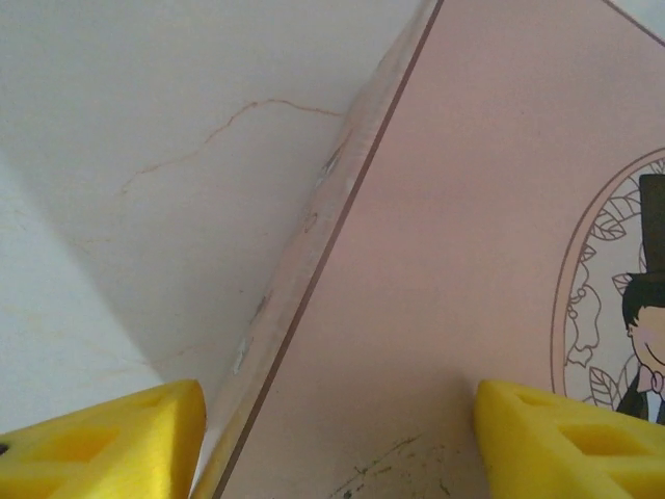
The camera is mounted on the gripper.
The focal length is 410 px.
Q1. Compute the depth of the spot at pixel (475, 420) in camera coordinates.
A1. 9.3cm

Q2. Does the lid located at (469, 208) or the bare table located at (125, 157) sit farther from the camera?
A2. the bare table

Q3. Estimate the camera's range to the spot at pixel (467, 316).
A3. 9.7cm

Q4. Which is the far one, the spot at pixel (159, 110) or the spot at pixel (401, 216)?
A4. the spot at pixel (159, 110)

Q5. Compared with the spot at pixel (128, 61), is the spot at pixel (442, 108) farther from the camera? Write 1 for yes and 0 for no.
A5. 0

